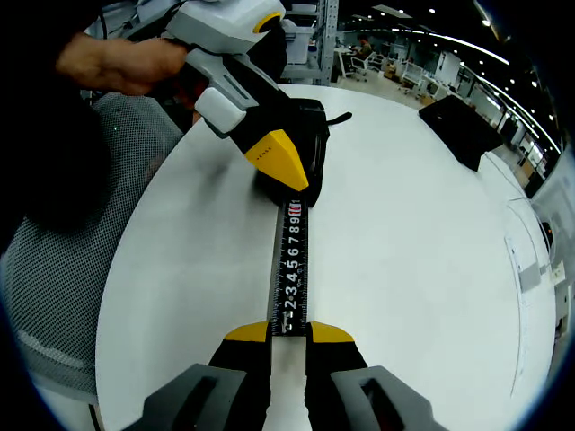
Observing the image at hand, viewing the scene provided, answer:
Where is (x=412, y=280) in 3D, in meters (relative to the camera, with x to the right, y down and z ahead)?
(0.116, 0.049, 0.147)

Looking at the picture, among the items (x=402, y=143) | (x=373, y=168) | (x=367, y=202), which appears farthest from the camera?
(x=402, y=143)

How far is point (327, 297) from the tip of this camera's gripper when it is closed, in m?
0.031

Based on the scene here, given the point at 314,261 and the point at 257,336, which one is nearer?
the point at 257,336

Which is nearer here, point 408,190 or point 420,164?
point 408,190

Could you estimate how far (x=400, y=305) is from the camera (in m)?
0.135

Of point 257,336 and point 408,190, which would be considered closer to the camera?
point 257,336

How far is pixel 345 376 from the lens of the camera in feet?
0.165

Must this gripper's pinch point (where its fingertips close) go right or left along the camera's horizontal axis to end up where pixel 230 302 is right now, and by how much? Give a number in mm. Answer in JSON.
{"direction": "left", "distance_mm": 50}

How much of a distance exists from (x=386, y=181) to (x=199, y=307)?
242 millimetres

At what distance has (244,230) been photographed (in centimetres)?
17.0

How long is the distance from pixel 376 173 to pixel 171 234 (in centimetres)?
24.8

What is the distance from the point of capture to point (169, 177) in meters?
0.210

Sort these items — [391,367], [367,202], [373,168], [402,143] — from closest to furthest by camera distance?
[391,367]
[367,202]
[373,168]
[402,143]

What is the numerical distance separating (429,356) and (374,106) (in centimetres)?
47.8

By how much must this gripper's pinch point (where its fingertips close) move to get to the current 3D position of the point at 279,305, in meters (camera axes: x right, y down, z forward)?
(-0.010, -0.013, -0.013)

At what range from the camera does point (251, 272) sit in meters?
0.150

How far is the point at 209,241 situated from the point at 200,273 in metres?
0.031

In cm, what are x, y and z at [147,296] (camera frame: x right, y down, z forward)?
(-12.9, 6.3, 13.1)

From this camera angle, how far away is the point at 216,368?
2.12 inches

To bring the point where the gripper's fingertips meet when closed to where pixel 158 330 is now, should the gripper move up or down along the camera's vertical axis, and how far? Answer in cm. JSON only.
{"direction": "down", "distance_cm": 2.6}

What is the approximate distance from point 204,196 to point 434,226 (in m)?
0.267

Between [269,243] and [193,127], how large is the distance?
0.277 m

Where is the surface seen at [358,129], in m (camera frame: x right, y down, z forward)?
(0.115, -0.165, 0.274)

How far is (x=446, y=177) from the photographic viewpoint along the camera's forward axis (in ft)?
0.762

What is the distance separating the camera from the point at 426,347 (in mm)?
112

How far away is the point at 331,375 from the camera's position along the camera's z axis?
0.053m
